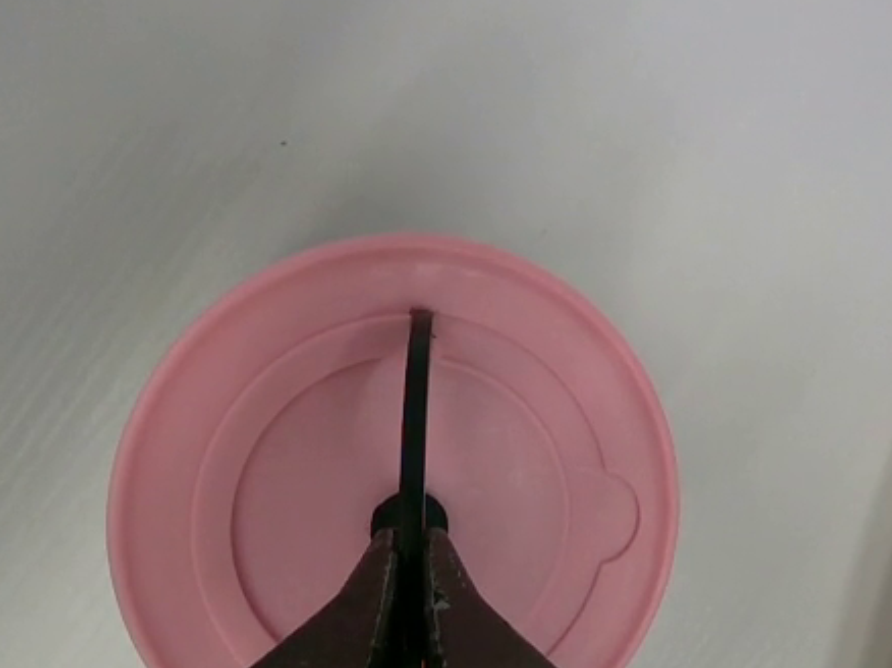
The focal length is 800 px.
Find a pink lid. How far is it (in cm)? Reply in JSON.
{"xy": [255, 469], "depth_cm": 16.3}
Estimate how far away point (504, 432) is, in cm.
17.5
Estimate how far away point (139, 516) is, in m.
0.155
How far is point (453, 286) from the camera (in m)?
0.159
